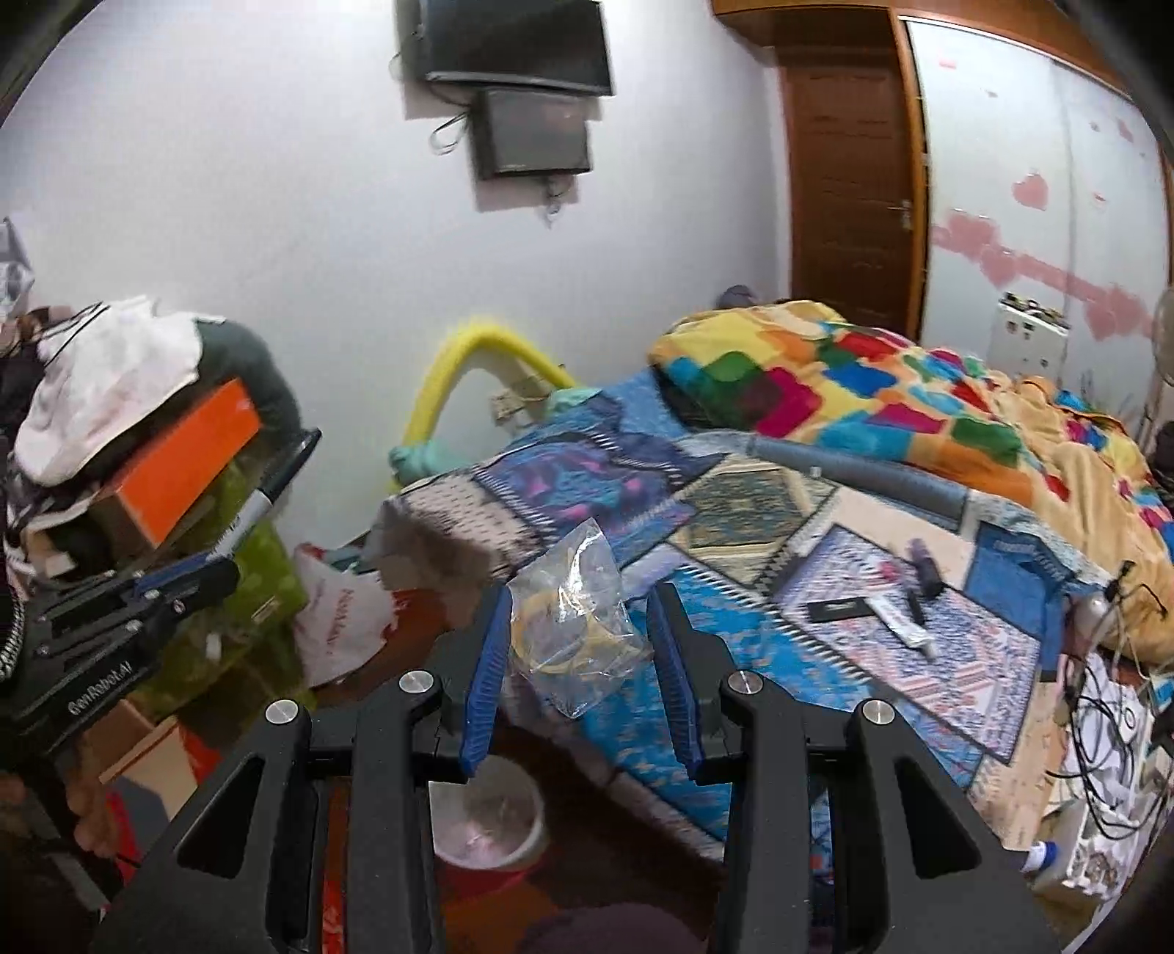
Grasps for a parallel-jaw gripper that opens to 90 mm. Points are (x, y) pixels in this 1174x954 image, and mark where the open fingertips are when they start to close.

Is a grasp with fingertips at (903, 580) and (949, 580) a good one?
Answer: Yes

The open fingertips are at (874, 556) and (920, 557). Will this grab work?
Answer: No

